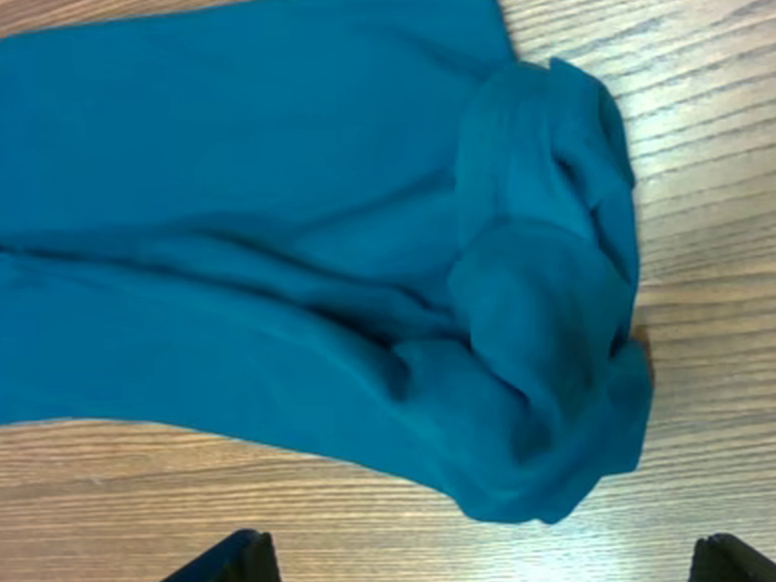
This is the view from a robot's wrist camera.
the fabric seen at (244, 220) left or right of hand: left
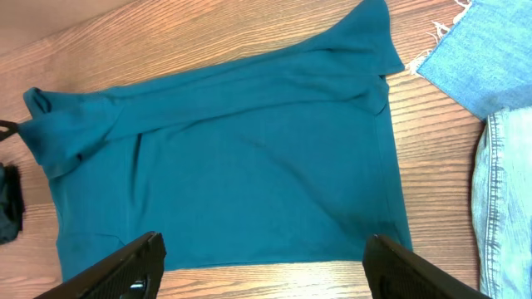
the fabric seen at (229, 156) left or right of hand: left
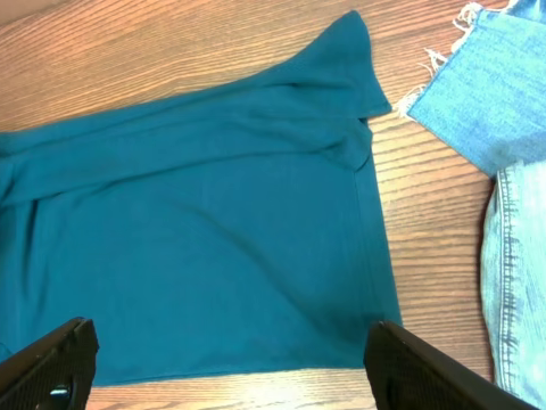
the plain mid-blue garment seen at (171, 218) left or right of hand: left
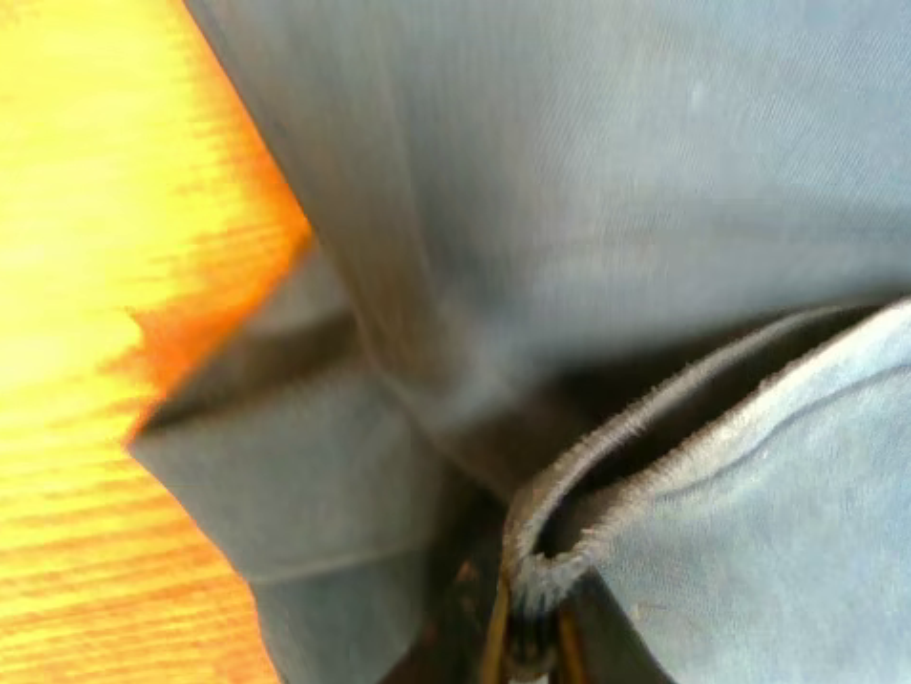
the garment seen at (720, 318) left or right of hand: right
